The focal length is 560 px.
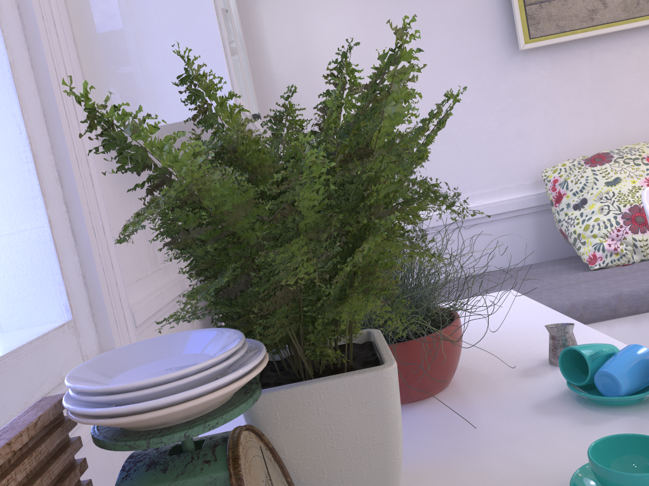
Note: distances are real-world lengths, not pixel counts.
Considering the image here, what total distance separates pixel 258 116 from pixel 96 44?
0.57 meters

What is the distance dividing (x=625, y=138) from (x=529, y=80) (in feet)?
1.67

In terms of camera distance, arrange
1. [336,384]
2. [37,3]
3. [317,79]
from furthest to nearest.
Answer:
[317,79], [37,3], [336,384]

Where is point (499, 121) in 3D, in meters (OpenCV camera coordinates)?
(0.78, -0.54, 2.49)

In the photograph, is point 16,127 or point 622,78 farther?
point 622,78

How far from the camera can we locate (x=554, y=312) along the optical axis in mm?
1216

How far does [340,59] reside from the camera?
2.45 metres

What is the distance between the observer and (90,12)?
1.50 meters

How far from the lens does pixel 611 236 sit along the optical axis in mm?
2066

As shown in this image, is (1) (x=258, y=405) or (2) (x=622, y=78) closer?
(1) (x=258, y=405)

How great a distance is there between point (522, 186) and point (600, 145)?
0.39 meters

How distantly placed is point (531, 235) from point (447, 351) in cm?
183

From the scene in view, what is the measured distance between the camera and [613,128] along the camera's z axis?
8.21ft

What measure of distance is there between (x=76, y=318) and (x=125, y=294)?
7.7 inches

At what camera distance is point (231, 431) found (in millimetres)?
483

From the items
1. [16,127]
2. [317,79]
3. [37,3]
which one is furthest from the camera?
[317,79]

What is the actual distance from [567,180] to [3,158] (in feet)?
6.60

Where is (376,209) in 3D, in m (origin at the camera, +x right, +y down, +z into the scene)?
(0.04, -0.03, 0.49)

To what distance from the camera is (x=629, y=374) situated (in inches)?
28.6

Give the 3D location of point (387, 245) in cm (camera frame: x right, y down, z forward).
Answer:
(6, 0, 51)

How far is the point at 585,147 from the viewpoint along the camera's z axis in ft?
8.22

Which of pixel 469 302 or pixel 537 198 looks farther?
pixel 537 198

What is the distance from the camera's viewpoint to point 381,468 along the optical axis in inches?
22.4
